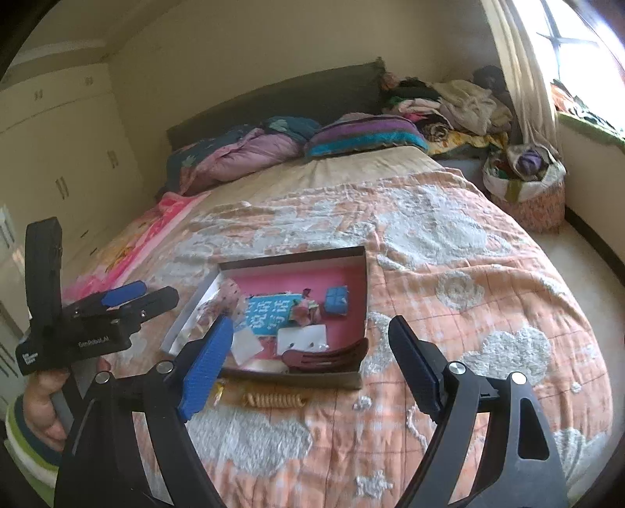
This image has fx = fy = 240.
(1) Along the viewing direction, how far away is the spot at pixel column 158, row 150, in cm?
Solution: Approximately 216.3 cm.
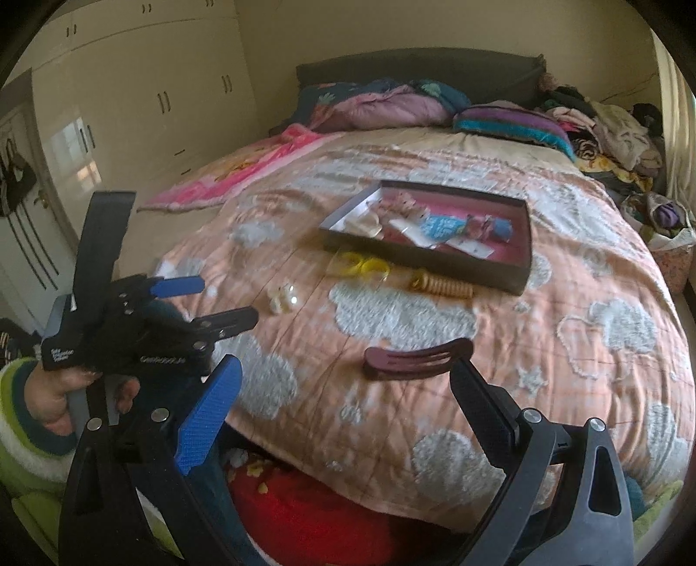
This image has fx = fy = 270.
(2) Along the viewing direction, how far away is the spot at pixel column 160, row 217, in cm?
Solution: Approximately 77.9 cm.
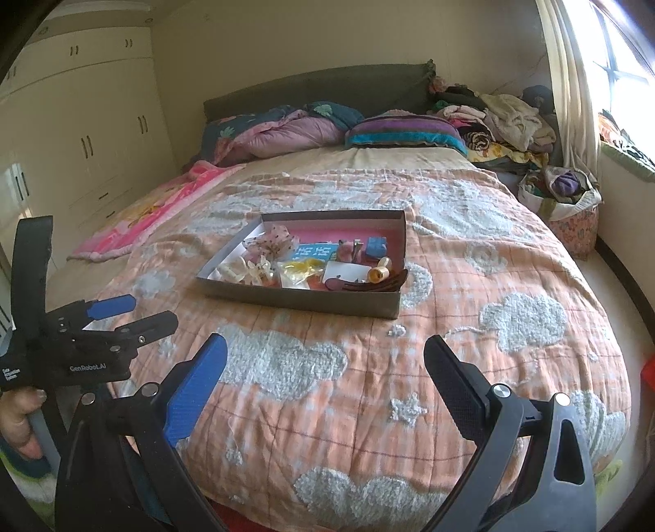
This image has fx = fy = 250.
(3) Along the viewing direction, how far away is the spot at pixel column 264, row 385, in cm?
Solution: Approximately 24.7 cm.
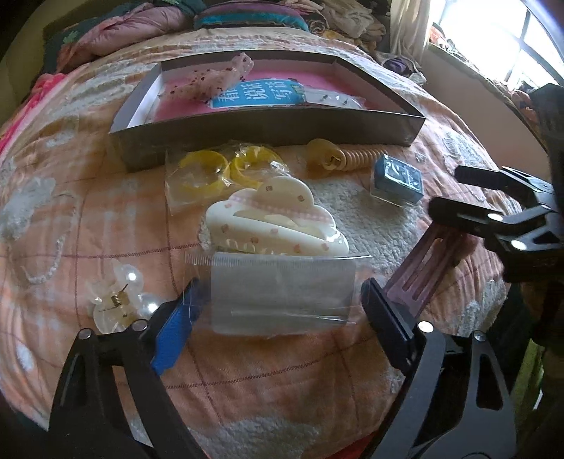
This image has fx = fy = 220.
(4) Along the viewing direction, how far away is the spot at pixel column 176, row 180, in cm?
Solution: Approximately 12.4 cm.
